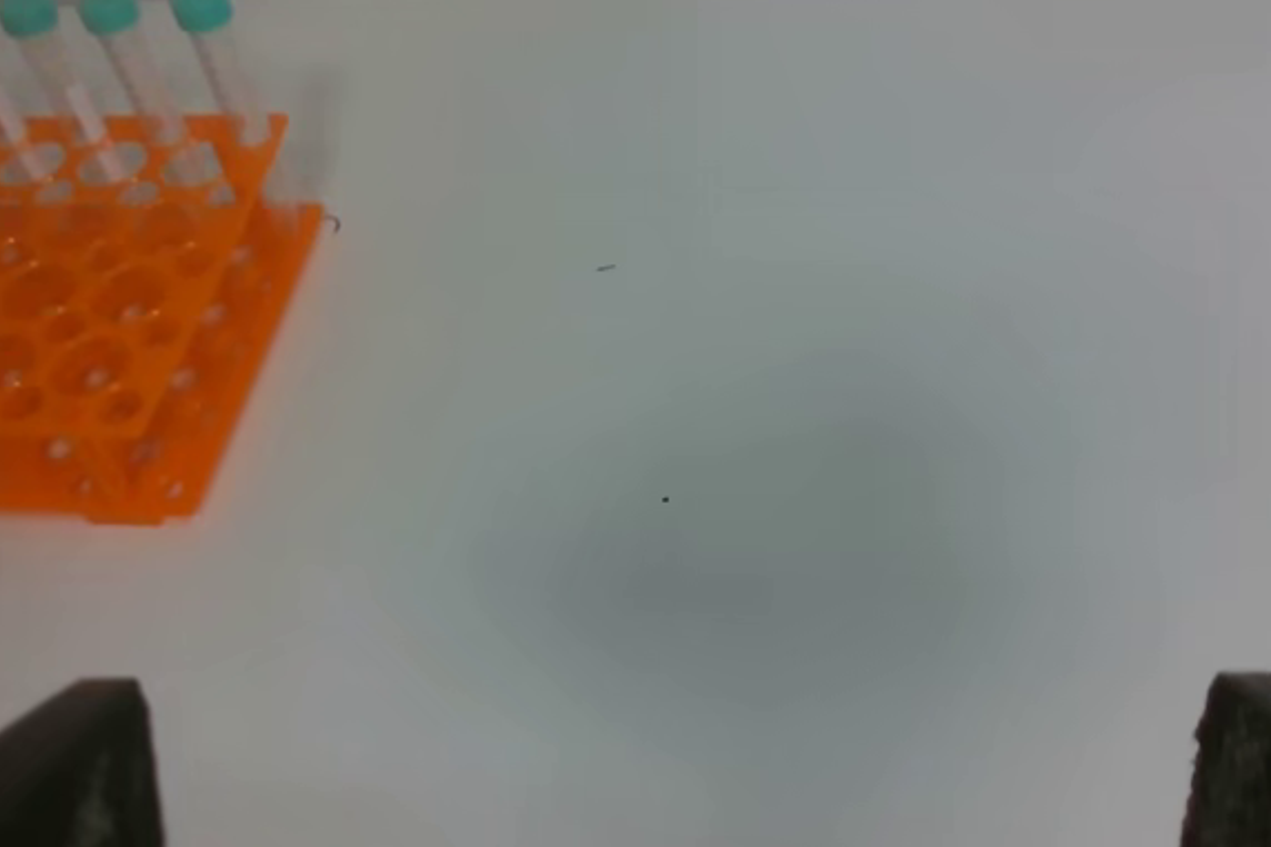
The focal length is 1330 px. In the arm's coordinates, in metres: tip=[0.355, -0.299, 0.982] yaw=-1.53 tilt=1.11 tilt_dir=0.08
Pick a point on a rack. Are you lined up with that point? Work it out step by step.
Rack: pixel (96, 334)
Where the gripper would land if lowered vertically: below the picture
Error right in the picture ≈ -0.207 m
Error up in the picture ≈ 0.284 m
Picture right, in the arm's axes = (cos(yaw), sin(yaw)) = (cos(-1.53), sin(-1.53)) = (0.041, -0.999)
Picture up, in the arm's axes = (-sin(yaw), cos(yaw)) = (0.999, 0.041)
Move = error right · picture right + error up · picture up = -0.207 · (0.041, -0.999) + 0.284 · (0.999, 0.041) = (0.275, 0.218) m
Target = tip + move = (0.355, -0.299) + (0.275, 0.218) = (0.630, -0.081) m
Length of the move = √(0.275² + 0.218²) = 0.351 m
Lined up (within 0.02 m)? 0.351 ≥ 0.02, so no
